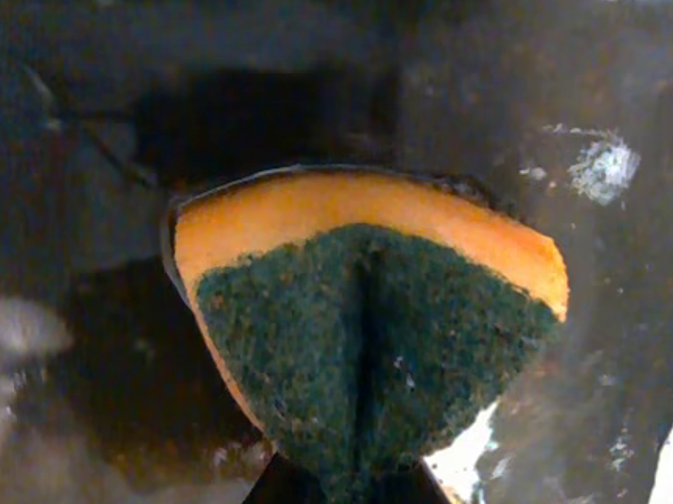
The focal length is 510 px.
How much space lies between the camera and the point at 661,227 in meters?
0.097

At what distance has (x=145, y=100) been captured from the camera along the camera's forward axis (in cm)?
7.8

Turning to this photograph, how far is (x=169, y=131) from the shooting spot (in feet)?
0.258

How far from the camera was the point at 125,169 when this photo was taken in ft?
0.253

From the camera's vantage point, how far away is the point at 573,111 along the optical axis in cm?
8.7

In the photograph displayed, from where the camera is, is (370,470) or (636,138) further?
(636,138)

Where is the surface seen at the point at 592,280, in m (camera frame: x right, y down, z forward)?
(0.049, 0.005, 0.096)

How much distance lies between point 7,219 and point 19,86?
20mm

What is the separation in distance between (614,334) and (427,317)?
0.054 metres

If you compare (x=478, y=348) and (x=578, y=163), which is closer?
(x=478, y=348)

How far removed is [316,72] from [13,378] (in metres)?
0.068

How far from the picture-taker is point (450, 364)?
6.8 cm

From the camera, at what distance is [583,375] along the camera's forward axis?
0.102 meters

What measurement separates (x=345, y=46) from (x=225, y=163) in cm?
2.6

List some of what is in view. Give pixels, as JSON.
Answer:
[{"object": "folded sponge", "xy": [366, 308]}]

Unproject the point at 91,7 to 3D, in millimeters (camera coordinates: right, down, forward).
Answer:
(-35, -35, 74)

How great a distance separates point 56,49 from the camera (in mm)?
74

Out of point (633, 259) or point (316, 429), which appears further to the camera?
point (633, 259)
